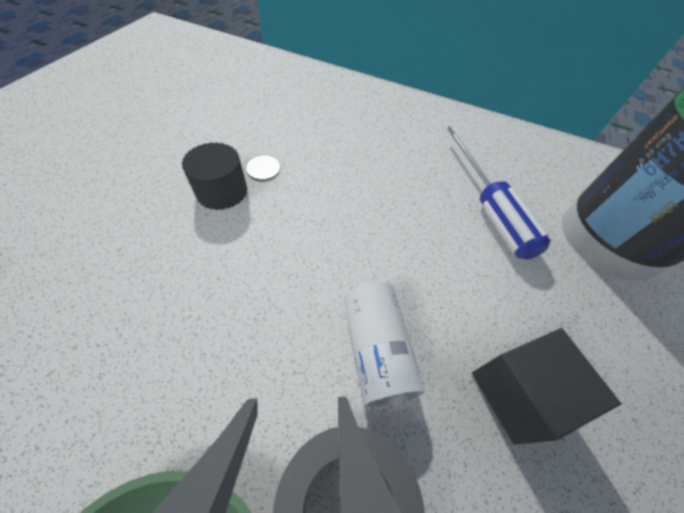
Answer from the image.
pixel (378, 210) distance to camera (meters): 0.210
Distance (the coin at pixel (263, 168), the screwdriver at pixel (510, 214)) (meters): 0.162
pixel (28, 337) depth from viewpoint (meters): 0.153
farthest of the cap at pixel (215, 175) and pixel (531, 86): pixel (531, 86)
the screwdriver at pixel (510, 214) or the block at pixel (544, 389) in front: block
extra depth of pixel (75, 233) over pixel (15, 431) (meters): 0.054
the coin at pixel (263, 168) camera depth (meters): 0.222
